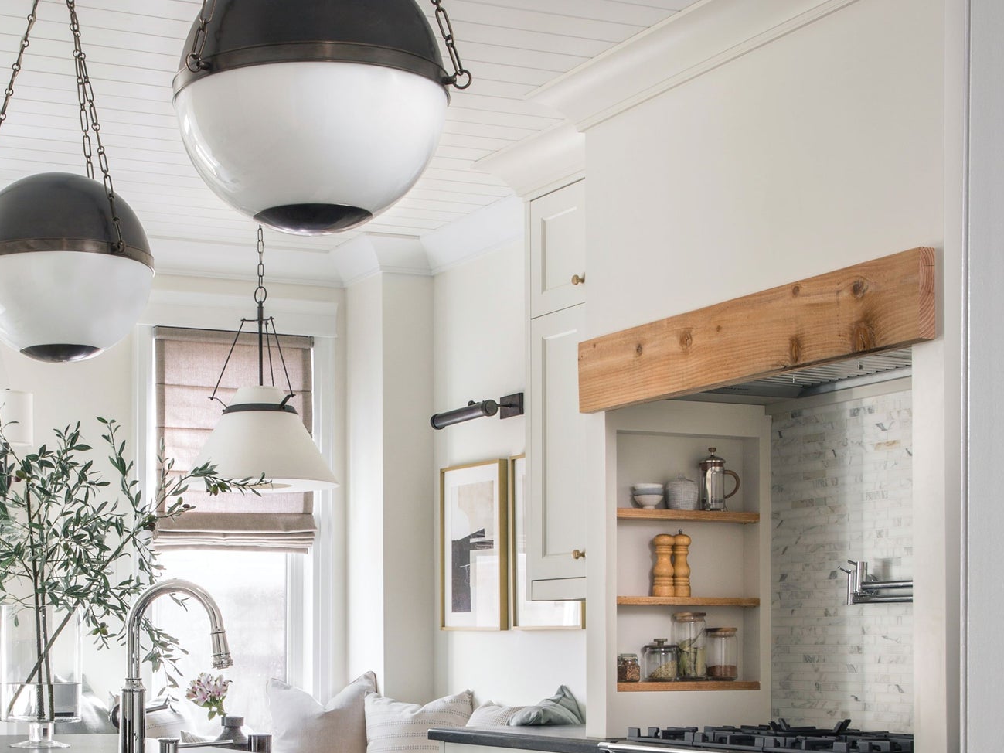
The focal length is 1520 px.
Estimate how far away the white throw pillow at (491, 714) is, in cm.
562.1
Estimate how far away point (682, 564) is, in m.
4.52
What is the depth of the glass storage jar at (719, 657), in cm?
457.0
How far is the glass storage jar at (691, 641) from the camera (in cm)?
455.1
